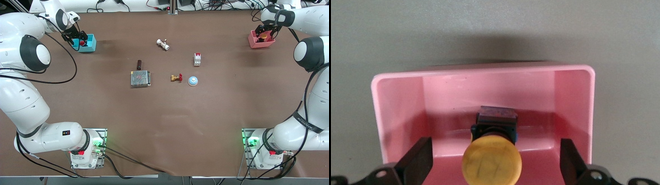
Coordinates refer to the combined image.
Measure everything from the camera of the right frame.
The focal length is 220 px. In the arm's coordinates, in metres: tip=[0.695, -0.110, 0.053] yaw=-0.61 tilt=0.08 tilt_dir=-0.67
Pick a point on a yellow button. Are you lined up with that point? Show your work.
Yellow button: at (491, 163)
Where the gripper would land: (498, 143)
Error right in the image ≈ -0.005 m
Error up in the image ≈ 0.000 m
Image right, in the arm's axes = (cos(yaw), sin(yaw)) = (cos(-0.61), sin(-0.61)) = (0.820, -0.573)
Image up, in the arm's axes = (-sin(yaw), cos(yaw)) = (0.573, 0.820)
Move = error right × image right + error up × image up = -0.005 × (0.820, -0.573) + 0.000 × (0.573, 0.820) = (-0.004, 0.003) m
Goal = tip + move = (0.695, -0.110) + (-0.004, 0.003) = (0.691, -0.107) m
Length of the move = √((-0.004)² + 0.003²) = 0.005 m
Lined up (within 0.02 m)? 0.005 < 0.02, so yes
